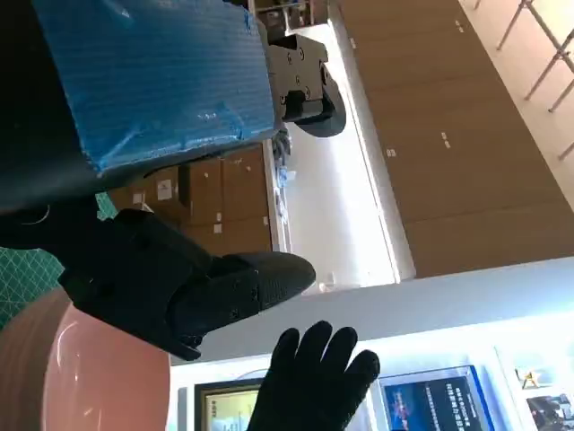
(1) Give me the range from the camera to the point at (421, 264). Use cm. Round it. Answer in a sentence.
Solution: Measured from the camera, the point at (421, 264) is 173 centimeters away.
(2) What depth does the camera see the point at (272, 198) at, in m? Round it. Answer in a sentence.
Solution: The z-distance from the camera to the point at (272, 198) is 1.97 meters.
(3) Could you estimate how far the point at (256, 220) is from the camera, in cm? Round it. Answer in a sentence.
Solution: Looking through the camera, the point at (256, 220) is about 190 centimeters away.
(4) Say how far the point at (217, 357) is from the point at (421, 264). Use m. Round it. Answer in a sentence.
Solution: The segment joining the point at (217, 357) and the point at (421, 264) has a length of 1.18 meters.
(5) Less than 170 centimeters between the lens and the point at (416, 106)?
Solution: No
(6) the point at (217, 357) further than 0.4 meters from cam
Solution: Yes
